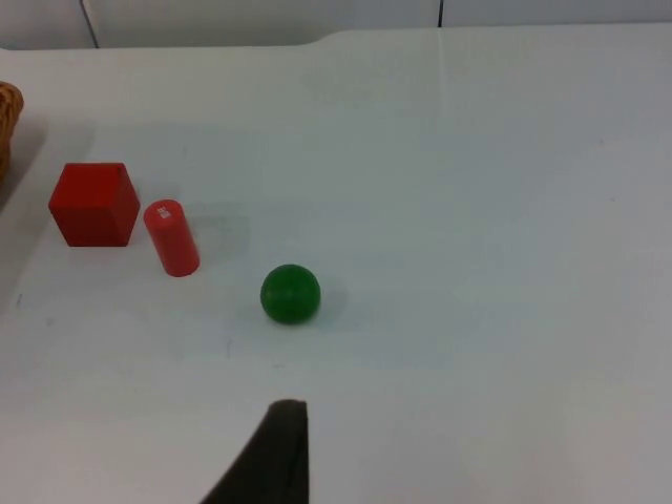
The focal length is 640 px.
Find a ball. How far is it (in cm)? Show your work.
Location: (291, 293)
Edge pixels: (259, 294), (320, 294)
Size in pixels = 320 - 259 = 61 px
Actual size: about 4.3 cm
Depth = focal length * actual size / size in pixels = 640 * 4.3 / 61 = 45.1 cm
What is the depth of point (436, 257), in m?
0.505
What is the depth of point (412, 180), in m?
0.564
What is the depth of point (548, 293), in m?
0.479
